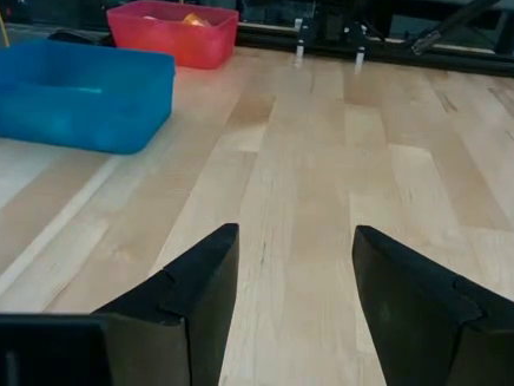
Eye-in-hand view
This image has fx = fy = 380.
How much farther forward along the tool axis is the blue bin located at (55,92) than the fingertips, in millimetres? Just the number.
254
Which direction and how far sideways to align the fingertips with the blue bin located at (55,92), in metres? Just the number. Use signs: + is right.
-0.200
